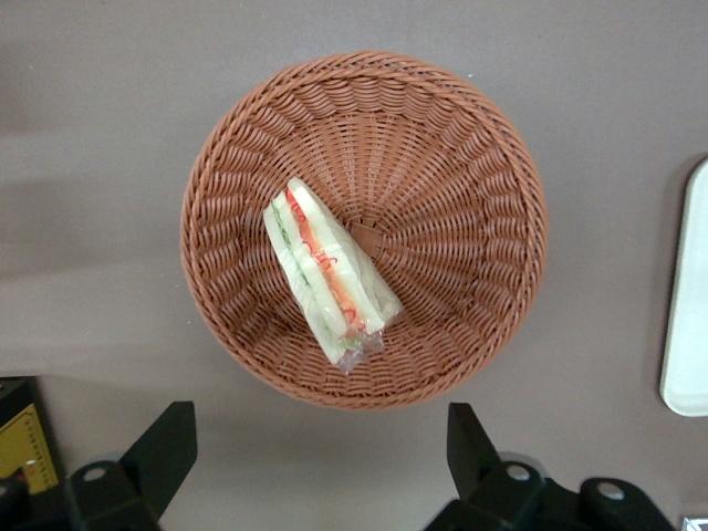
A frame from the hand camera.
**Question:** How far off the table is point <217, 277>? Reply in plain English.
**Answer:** Point <217, 277> is 3.8 centimetres above the table.

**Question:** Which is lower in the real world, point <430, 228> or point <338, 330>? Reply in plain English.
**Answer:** The one that's lower is point <430, 228>.

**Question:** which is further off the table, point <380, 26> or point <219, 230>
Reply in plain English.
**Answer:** Of point <380, 26> and point <219, 230>, point <219, 230> is higher.

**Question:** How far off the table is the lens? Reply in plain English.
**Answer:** The lens's height over the table is 38.5 centimetres.

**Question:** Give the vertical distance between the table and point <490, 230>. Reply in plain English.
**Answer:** Measured up from the table, point <490, 230> is at 1.7 centimetres.

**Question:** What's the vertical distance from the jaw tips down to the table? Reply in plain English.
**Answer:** To bring its tips level with the table, the hand must descend 24.5 centimetres.

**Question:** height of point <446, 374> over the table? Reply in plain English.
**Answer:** Measured up from the table, point <446, 374> is at 5.5 centimetres.

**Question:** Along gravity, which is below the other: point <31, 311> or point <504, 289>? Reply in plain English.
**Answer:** The one that's lower is point <31, 311>.

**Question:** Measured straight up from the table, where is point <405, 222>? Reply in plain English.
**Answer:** Point <405, 222> is 1.5 centimetres above the table.

